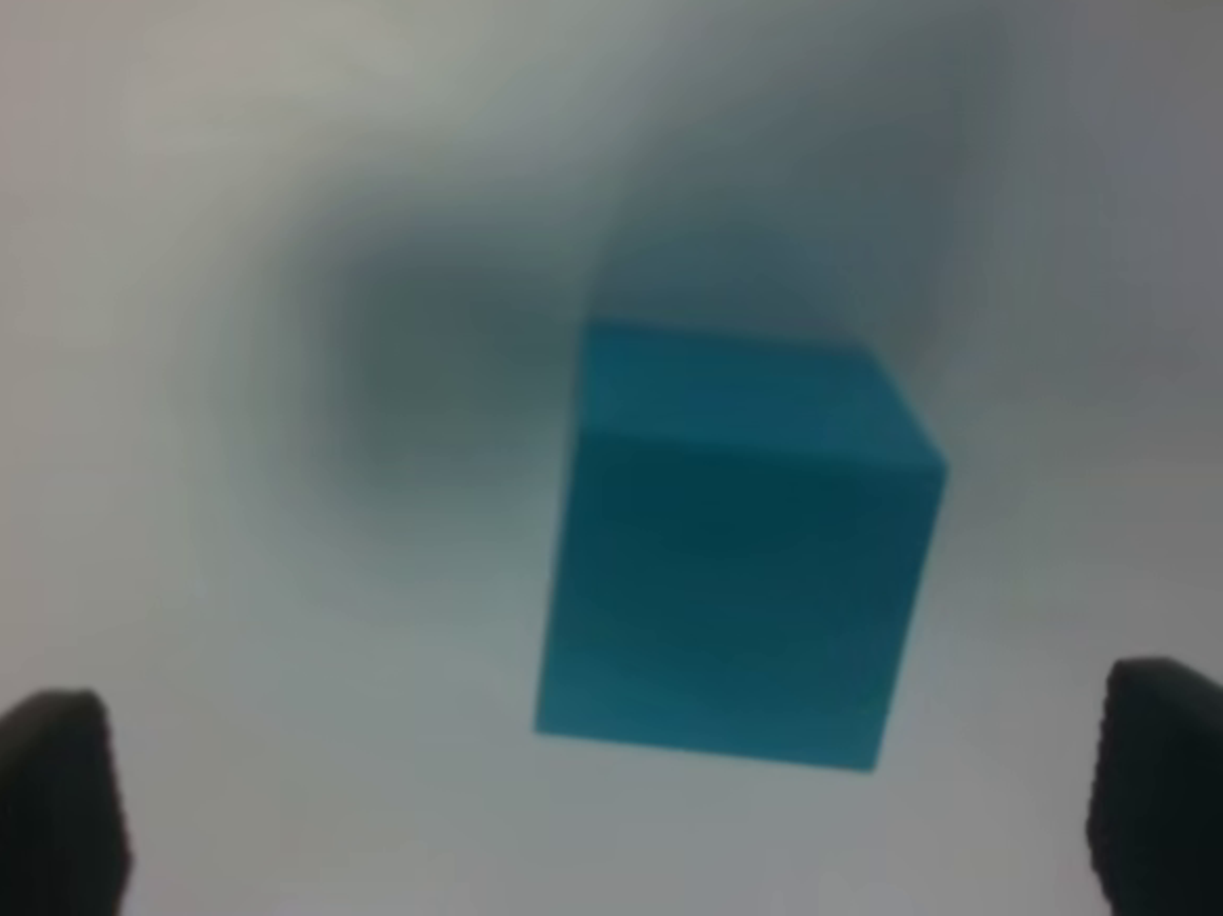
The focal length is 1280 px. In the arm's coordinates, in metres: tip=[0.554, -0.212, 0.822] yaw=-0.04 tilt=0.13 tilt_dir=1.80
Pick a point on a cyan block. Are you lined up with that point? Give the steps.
Cyan block: pixel (756, 483)
Spot straight below the gripper: (572, 512)
Gap right in the image ≈ 0.019 m
Gap up in the image ≈ 0.016 m
Image right, in the arm's axes = (cos(yaw), sin(yaw)) = (cos(-0.04), sin(-0.04)) = (0.999, -0.040)
Image up, in the arm's axes = (-sin(yaw), cos(yaw)) = (0.040, 0.999)
Move = gap right * image right + gap up * image up = 0.019 * (0.999, -0.040) + 0.016 * (0.040, 0.999) = (0.020, 0.015) m
Target = tip + move = (0.554, -0.212) + (0.020, 0.015) = (0.574, -0.197) m
Length of the move = sqrt(0.020^2 + 0.015^2) = 0.025 m
Lined up (within 0.02 m)? 0.025 >= 0.02, so no
